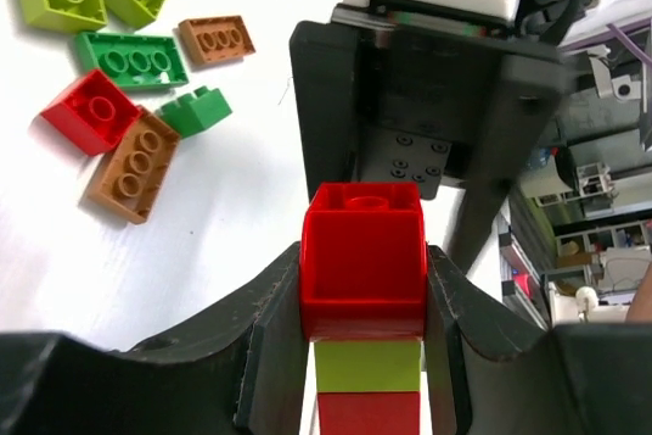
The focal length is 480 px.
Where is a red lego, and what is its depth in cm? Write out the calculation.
Pixel: (94, 113)
Edges: (69, 138), (118, 89)
Span in the image = √((118 − 69)² + (138 − 89)²) = 69 px
True span ≈ 3.6 cm
Distance = focal length × true span ÷ span in the image = 480 × 3.6 ÷ 69 = 25.0 cm
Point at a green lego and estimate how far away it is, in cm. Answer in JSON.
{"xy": [61, 0], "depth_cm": 24.2}
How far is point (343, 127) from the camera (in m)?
0.169
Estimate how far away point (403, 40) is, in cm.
16.0
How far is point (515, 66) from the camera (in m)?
0.152
